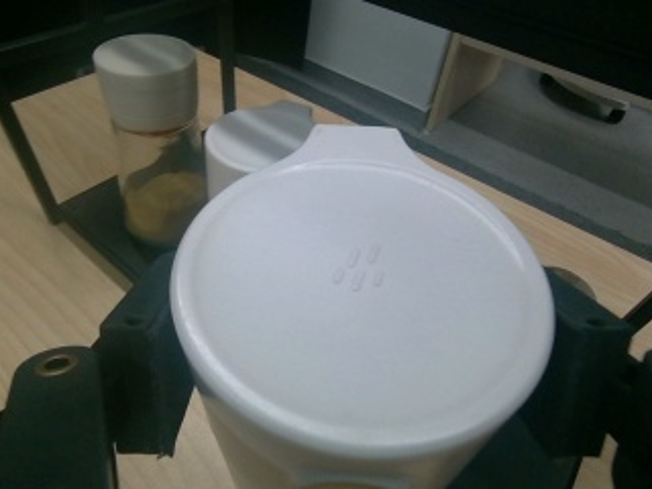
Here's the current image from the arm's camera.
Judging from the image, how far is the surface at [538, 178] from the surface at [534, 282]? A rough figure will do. 178 centimeters
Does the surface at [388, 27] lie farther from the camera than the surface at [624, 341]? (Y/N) Y
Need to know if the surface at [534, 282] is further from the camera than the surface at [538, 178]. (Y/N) N
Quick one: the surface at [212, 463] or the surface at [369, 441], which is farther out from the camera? The surface at [212, 463]
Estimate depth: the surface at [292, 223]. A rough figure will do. 8 centimeters
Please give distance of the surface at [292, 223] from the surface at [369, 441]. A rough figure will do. 4 centimeters
